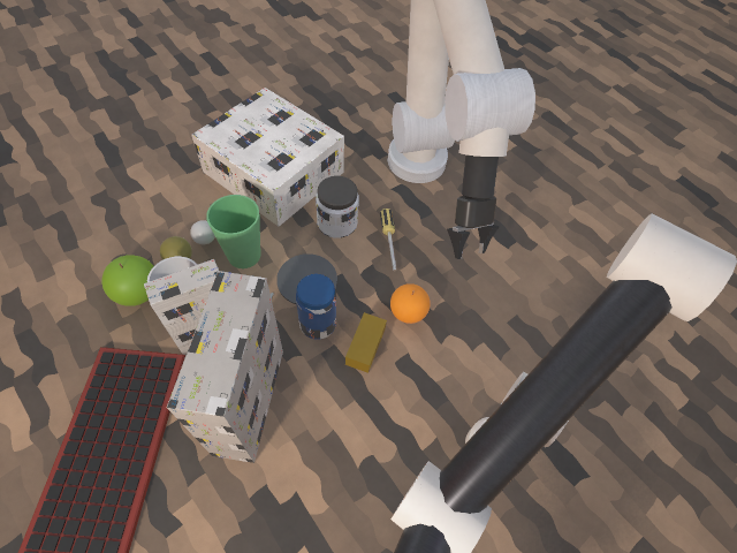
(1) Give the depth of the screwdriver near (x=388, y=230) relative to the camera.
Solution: 90.1cm.
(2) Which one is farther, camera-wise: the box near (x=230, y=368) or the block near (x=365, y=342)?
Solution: The block.
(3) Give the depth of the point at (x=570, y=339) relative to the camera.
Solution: 37.8cm.
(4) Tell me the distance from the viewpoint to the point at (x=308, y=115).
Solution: 93.9cm.
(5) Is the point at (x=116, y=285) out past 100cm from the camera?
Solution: No.
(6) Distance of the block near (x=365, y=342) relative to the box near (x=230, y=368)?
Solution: 27.4cm.
